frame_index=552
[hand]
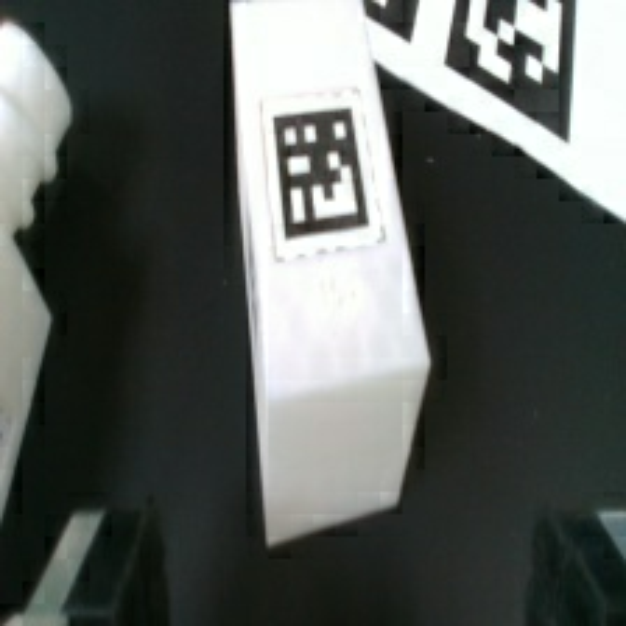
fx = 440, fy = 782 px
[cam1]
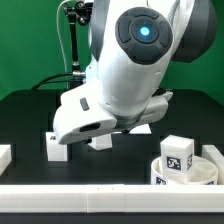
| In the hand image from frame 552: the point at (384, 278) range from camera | 9.6 cm |
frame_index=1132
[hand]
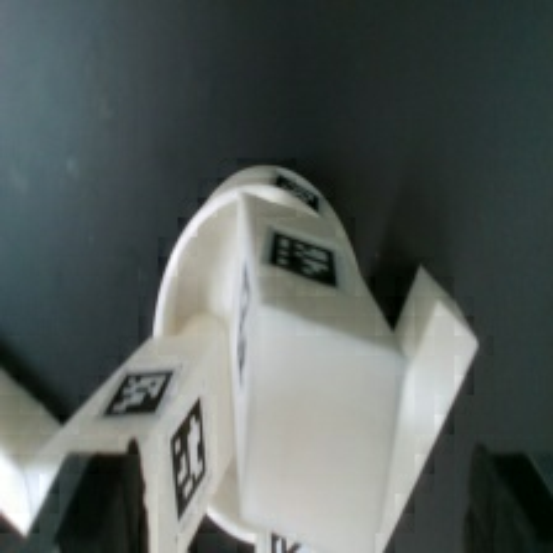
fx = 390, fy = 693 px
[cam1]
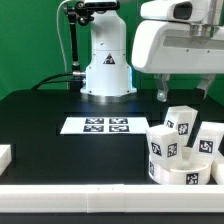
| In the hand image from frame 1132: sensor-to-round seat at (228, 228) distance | 18.9 cm |
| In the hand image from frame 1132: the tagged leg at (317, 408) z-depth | 9.4 cm |
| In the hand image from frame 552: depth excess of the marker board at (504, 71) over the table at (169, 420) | 5.0 cm |
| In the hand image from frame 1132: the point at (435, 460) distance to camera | 20.9 cm |
